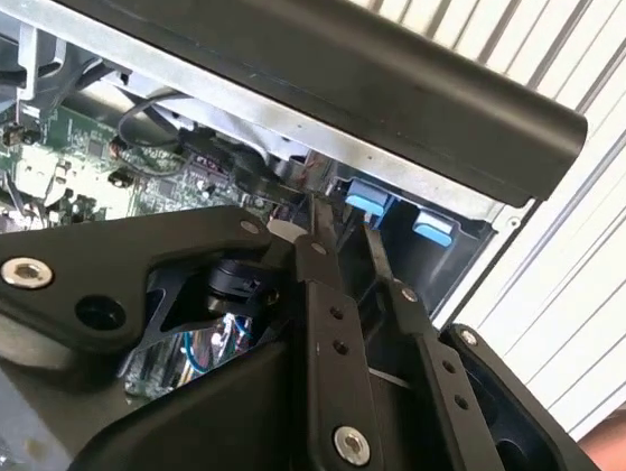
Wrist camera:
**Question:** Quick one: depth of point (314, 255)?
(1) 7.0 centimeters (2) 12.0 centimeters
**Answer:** 2

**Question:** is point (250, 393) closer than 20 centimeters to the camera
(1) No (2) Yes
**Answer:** 2

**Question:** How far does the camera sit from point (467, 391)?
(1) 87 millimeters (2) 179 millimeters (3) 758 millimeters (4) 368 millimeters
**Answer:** 1

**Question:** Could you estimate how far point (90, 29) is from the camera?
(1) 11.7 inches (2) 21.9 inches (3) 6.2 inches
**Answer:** 3

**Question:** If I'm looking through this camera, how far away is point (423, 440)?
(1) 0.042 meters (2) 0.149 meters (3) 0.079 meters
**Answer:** 3

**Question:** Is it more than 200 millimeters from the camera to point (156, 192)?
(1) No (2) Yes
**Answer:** 2

